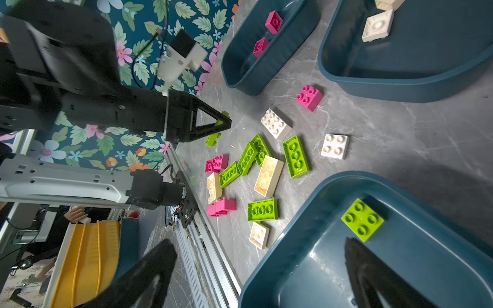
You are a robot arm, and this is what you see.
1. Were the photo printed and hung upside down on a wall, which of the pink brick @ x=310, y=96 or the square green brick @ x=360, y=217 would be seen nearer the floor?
The pink brick
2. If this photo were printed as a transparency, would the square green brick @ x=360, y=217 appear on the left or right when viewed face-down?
Left
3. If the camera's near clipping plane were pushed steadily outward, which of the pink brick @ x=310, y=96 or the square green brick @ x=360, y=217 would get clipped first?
The square green brick
